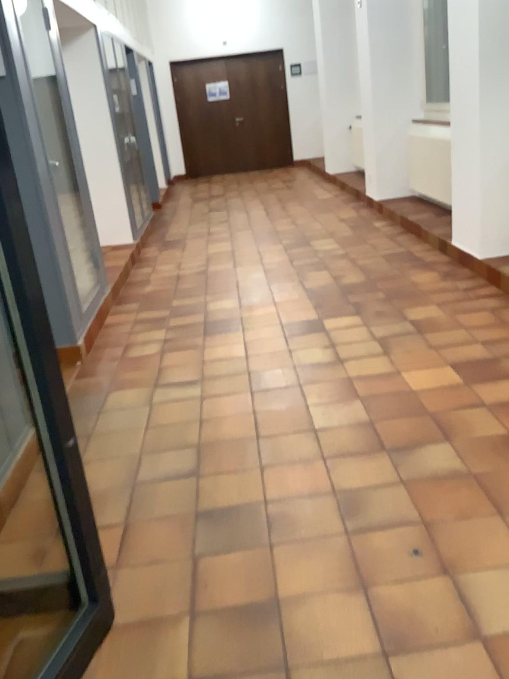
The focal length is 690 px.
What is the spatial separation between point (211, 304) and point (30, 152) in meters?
1.60

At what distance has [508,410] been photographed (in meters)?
2.89

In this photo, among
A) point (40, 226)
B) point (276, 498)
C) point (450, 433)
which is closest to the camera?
point (276, 498)

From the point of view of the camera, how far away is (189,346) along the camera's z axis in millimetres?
4130

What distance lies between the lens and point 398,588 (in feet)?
6.33

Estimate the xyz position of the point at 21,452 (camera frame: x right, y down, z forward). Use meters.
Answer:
(-0.91, 0.44, 2.73)

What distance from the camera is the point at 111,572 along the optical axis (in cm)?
216

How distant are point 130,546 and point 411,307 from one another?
260 centimetres

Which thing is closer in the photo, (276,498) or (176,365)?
(276,498)

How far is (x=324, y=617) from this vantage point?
73.8 inches

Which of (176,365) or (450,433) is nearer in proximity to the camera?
(450,433)

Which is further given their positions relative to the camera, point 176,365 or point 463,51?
point 463,51

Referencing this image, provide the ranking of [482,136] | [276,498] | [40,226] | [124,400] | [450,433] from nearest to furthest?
[276,498] < [450,433] < [124,400] < [40,226] < [482,136]

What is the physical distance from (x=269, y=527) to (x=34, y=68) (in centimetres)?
297

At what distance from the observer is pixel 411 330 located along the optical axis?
155 inches

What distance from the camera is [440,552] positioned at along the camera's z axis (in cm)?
205

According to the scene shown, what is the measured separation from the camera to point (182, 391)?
139 inches

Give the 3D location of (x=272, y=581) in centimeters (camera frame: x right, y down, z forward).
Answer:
(5, 72, 204)

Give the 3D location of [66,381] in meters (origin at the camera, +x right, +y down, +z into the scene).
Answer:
(-1.03, 0.23, 3.82)

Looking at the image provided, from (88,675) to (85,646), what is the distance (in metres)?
0.07

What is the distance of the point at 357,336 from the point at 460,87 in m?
2.14

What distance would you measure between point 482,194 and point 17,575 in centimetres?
381

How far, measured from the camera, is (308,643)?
1.80m
